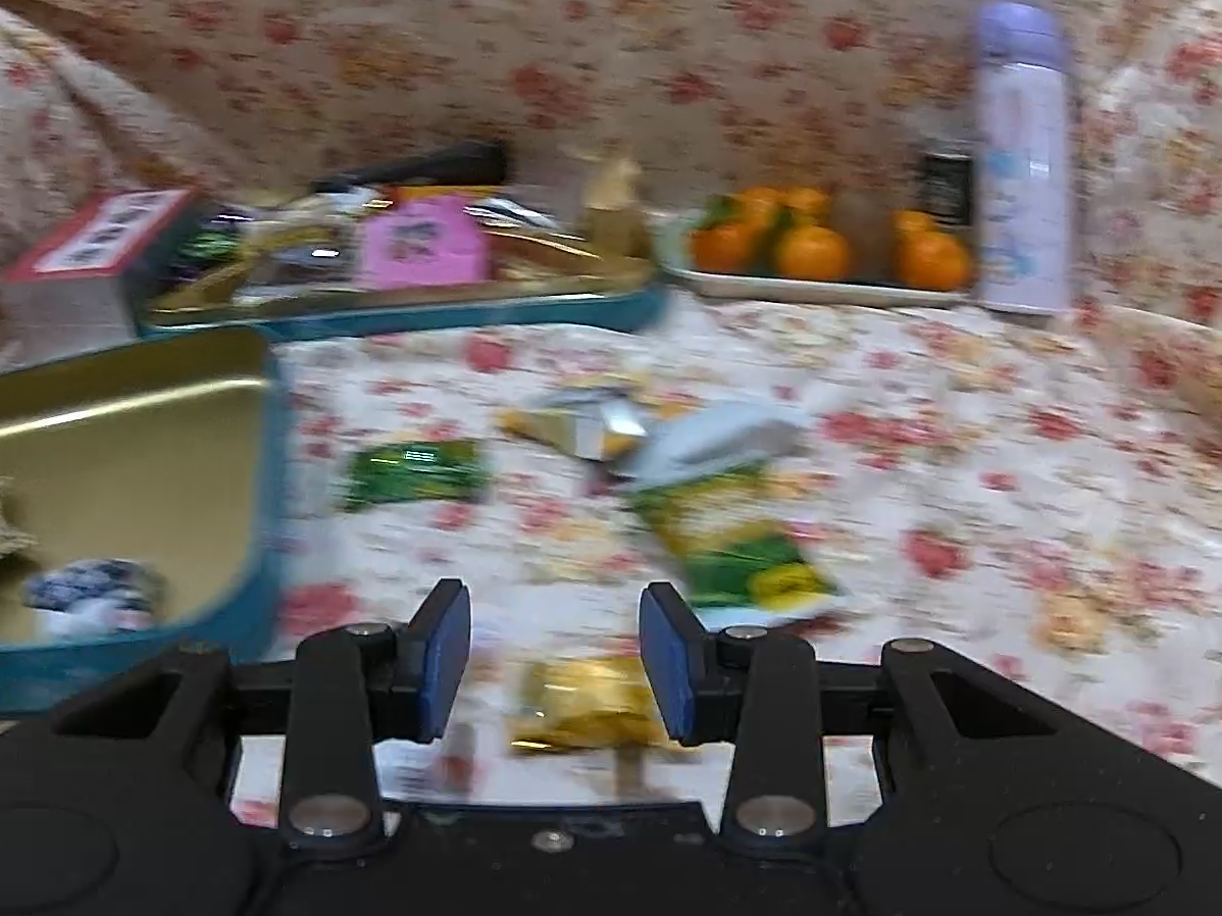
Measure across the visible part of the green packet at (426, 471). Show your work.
Physical size ≈ 5.5 cm
Edges: (347, 479), (483, 467)
Size in the image = sqrt((483 - 347)^2 + (479 - 467)^2) = 137 px
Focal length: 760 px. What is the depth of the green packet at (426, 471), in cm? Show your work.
Depth = focal length * physical size / size in the image = 760 * 5.5 / 137 = 30.5 cm
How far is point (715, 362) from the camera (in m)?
0.359
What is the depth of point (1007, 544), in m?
0.243
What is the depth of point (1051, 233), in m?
0.371
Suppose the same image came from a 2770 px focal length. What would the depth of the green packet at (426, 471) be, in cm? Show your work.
Depth = focal length * physical size / size in the image = 2770 * 5.5 / 137 = 111.2 cm
